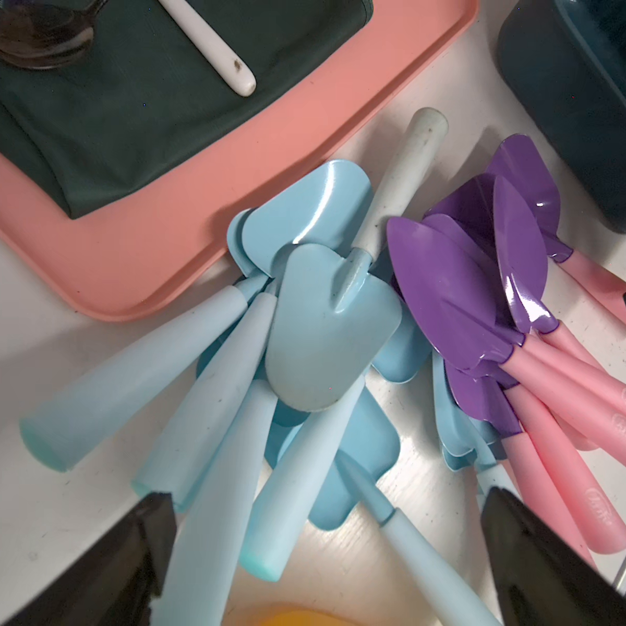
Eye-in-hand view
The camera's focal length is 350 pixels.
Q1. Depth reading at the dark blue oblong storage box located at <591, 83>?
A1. 25.1 cm.

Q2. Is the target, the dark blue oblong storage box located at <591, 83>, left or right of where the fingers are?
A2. Right.

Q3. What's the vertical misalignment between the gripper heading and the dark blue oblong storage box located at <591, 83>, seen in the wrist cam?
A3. Up by 10.7 cm.

